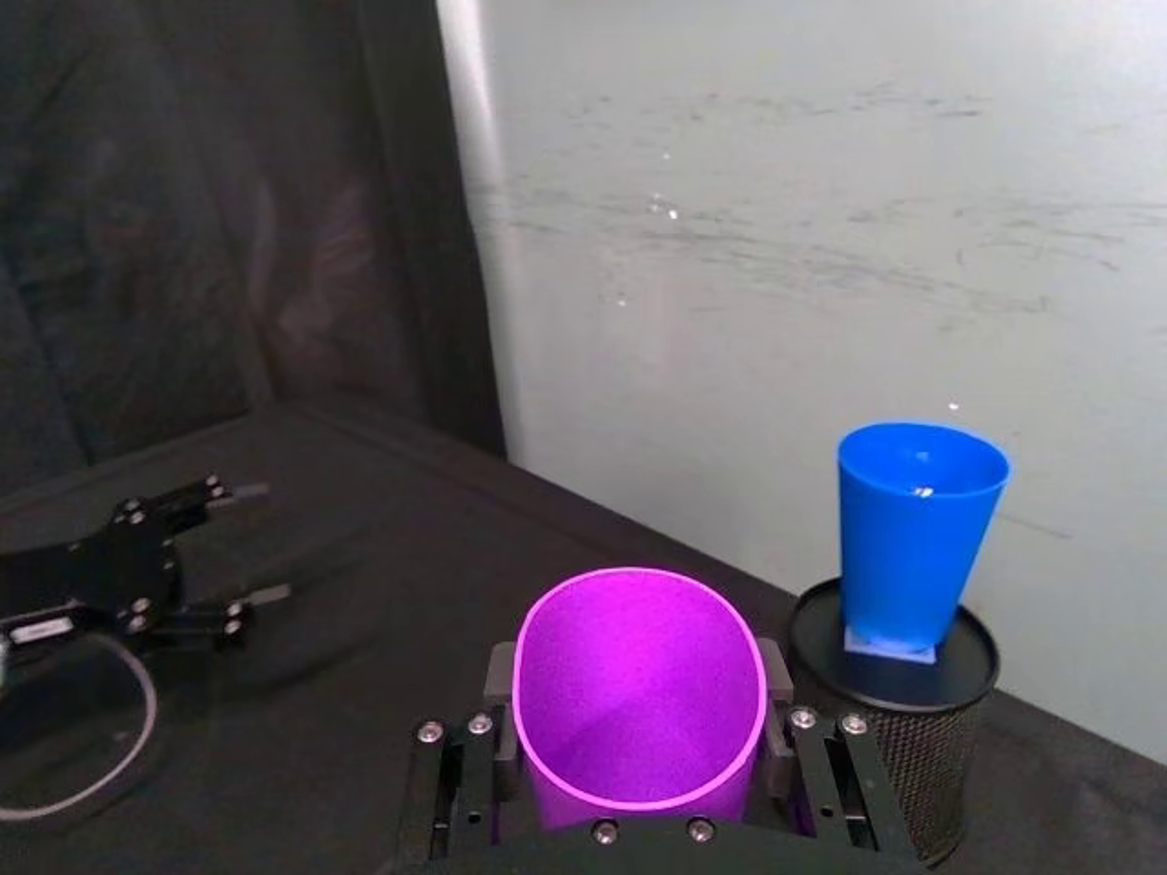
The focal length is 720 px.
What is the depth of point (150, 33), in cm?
66.6
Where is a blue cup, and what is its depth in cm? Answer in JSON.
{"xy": [888, 465], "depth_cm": 30.9}
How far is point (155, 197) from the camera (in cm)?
71.0
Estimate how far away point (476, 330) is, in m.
0.988
